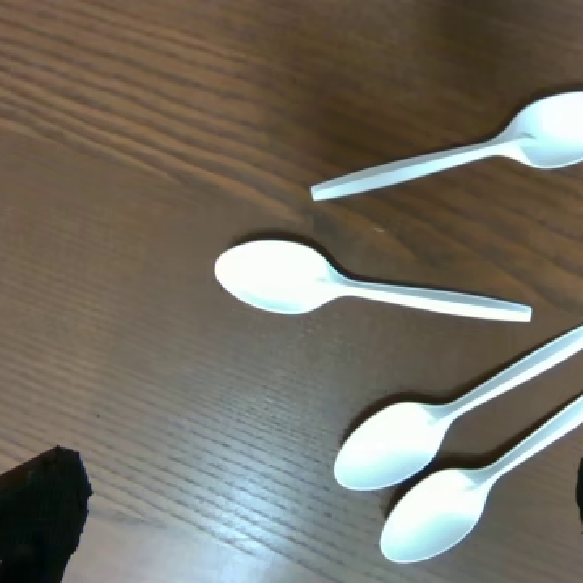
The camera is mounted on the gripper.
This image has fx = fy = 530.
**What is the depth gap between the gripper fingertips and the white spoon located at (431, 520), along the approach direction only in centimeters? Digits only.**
12.5

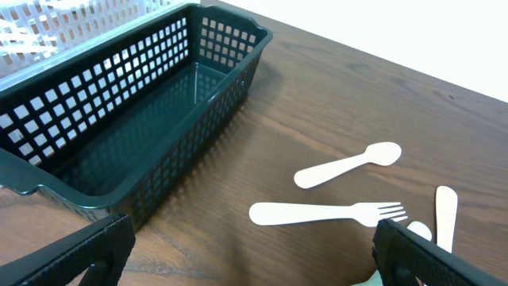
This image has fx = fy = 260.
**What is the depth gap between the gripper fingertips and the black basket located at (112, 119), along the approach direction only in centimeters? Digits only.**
19.5

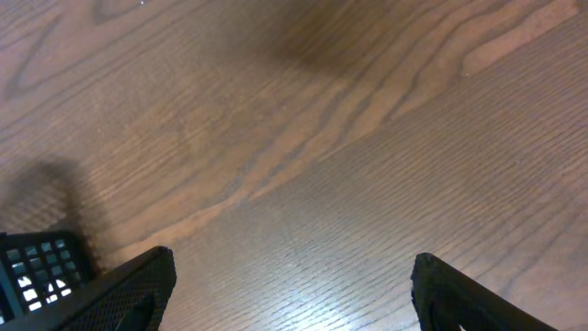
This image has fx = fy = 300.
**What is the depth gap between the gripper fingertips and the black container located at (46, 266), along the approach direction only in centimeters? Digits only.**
13.3

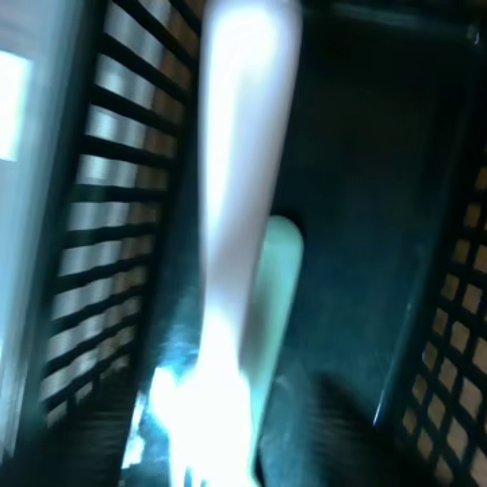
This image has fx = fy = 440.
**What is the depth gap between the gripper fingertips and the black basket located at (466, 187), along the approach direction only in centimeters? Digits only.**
7.3

